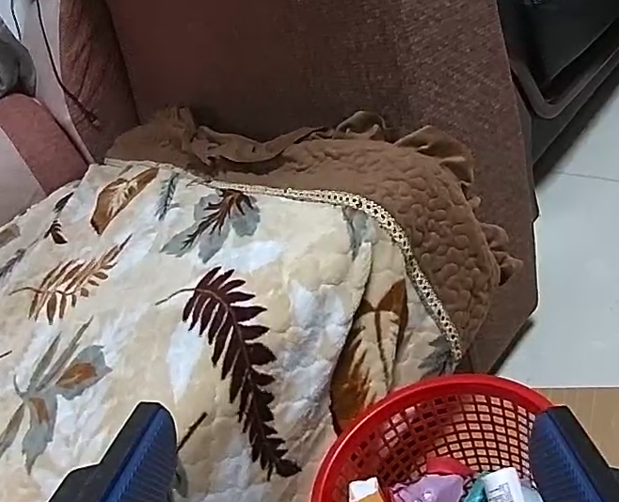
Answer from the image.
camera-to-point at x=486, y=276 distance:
0.565 meters
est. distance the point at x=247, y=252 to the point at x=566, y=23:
0.860 meters
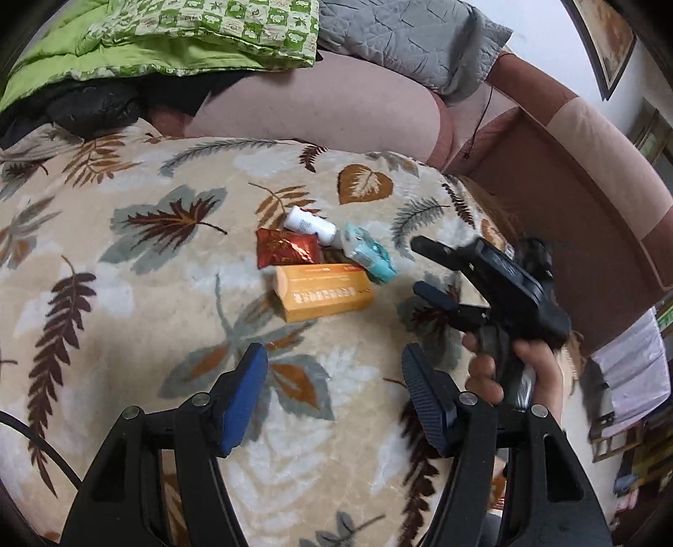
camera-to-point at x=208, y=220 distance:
0.270 meters
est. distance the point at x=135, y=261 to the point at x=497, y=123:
0.924 meters
